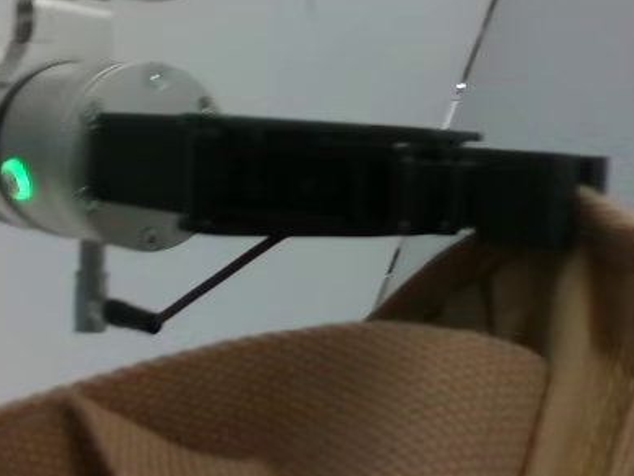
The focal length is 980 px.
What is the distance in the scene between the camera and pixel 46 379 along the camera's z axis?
0.781 m

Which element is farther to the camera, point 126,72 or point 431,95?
point 431,95

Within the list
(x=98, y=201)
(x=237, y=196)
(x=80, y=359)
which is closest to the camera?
(x=237, y=196)

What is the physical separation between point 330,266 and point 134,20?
264mm

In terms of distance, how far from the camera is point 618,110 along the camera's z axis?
70.9cm

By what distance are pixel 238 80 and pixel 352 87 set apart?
10.1 cm

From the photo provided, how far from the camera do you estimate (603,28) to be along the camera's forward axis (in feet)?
2.446

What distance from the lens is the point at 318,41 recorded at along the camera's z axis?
0.809m

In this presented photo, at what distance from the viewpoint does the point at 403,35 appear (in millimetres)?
836

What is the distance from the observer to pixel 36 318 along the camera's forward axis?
0.769 m

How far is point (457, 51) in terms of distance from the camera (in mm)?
859

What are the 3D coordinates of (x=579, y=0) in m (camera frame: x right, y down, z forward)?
(0.208, -0.189, 0.778)

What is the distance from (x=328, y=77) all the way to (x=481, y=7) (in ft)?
0.514

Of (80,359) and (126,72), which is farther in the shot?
(80,359)

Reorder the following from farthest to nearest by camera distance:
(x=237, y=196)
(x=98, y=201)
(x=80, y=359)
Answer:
(x=80, y=359) > (x=98, y=201) > (x=237, y=196)

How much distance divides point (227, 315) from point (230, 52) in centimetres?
21.7

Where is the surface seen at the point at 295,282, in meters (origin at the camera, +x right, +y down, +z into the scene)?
(-0.018, 0.038, 0.845)

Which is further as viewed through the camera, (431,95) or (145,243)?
(431,95)

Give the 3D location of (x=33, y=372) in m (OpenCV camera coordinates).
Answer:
(-0.219, 0.104, 0.776)

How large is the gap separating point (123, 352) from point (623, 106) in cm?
43.0

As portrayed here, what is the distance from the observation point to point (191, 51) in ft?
2.530

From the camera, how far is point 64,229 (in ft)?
0.893

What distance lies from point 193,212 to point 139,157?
3.1 cm
